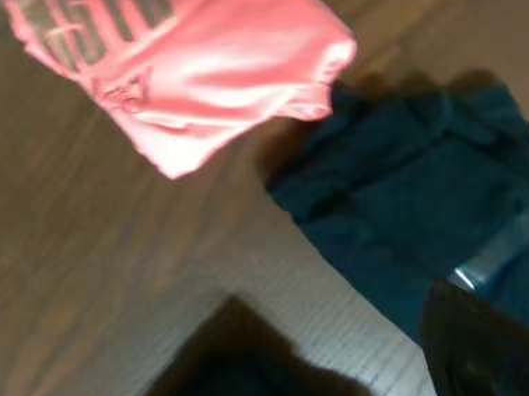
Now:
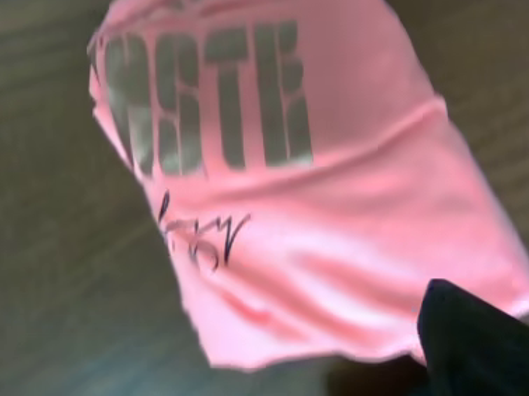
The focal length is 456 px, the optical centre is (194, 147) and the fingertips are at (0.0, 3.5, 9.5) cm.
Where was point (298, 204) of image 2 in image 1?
[177, 47]
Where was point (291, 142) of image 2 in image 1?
[158, 8]
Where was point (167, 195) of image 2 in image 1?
[94, 78]
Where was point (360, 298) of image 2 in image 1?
[237, 88]
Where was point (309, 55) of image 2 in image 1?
out of view
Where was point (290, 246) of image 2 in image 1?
[182, 76]
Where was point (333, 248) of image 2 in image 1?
[208, 64]
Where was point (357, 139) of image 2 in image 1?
out of view
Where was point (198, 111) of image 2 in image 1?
[90, 14]
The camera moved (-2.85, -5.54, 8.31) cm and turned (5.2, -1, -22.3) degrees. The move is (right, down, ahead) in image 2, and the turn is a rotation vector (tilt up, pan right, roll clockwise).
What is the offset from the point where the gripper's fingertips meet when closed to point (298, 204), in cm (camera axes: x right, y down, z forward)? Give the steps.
Same point in image 1: (177, 47)
Lens distortion: small
Corrected for the turn = (177, 47) rotated by (-5.2, 1, 22.3) degrees = (216, 91)
Shift in y = 91 - 204 = -113 px
Pixels from centre = 91 - 147 = -56 px
Depth = (focal length * move down - pixels from centre * move ahead) / shift = (456 * (-5.54) - (-56) * 8.31) / (-113) = (-2526.24 - (-465.36)) / (-113) = -2060.88 / (-113) = 18.2 cm
Right of the camera = (x - centre x) * depth / focal length = (298 - 194) * 18.2 / 456 = 4.2 cm
Down from the camera = (y - centre y) * depth / focal length = (204 - 147) * 18.2 / 456 = 2.3 cm
From the fingertips = (right, down, depth) - fingertips = (4.2, 2.3, 18.2) - (0.0, 3.5, 9.5) = (4.2, -1.2, 8.7) cm
Would closing now pinch that exact spot? no
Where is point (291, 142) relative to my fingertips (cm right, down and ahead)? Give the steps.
Same point in image 1: (158, 8)
Lens distortion: small
Corrected for the turn = (158, 8) rotated by (-5.2, 1, 22.3) degrees = (213, 50)
Shift in y = 50 - 142 = -92 px
Pixels from centre = 50 - 147 = -97 px
Depth = (focal length * move down - pixels from centre * move ahead) / shift = (456 * (-5.54) - (-97) * 8.31) / (-92) = (-2526.24 - (-806.07)) / (-92) = -1720.17 / (-92) = 18.7 cm
Right of the camera = (x - centre x) * depth / focal length = (291 - 194) * 18.7 / 456 = 4.0 cm
Down from the camera = (y - centre y) * depth / focal length = (142 - 147) * 18.7 / 456 = -0.2 cm
From the fingertips = (right, down, depth) - fingertips = (4.0, -0.2, 18.7) - (0.0, 3.5, 9.5) = (4.0, -3.7, 9.2) cm
Would closing now pinch that exact spot? no
